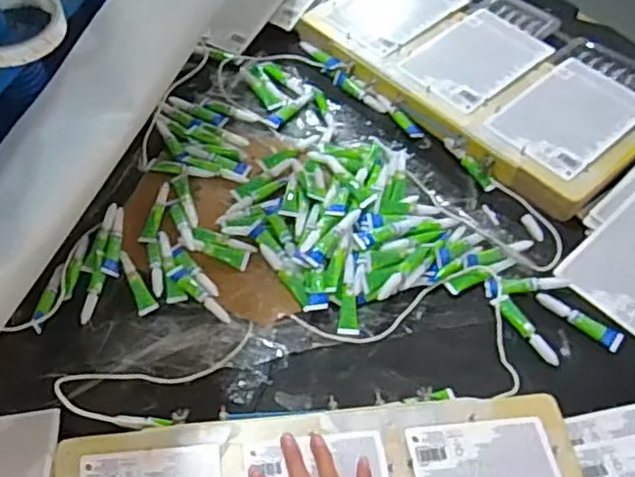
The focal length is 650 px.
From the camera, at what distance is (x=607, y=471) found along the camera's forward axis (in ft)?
1.878

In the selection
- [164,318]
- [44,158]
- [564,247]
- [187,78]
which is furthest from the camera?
[187,78]

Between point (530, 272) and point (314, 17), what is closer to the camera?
point (530, 272)

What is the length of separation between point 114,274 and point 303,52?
1.346ft

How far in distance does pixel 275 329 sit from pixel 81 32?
1.109ft

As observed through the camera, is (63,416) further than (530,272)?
No

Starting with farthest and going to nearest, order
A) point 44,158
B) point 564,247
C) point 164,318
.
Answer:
point 564,247, point 164,318, point 44,158

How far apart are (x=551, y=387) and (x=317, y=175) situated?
31.8 centimetres

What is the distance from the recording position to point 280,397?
1.987 ft

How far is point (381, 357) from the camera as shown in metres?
0.631

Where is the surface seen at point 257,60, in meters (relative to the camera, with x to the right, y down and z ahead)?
(-0.080, -0.235, 0.856)

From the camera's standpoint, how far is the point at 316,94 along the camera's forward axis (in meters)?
0.837

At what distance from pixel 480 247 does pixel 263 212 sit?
23.0cm

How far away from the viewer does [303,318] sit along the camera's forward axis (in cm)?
64.8

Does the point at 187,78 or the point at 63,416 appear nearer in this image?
the point at 63,416

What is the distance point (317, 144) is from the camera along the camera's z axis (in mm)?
763

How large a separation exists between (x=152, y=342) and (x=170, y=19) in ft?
1.041

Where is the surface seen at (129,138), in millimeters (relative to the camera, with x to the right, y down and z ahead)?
(-176, -94, 592)

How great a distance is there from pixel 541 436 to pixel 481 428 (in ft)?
0.157

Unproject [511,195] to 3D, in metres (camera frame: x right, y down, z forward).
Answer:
(0.213, -0.047, 0.752)

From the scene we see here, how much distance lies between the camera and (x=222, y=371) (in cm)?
61.2

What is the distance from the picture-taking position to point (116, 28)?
594mm

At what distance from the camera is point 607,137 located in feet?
2.484
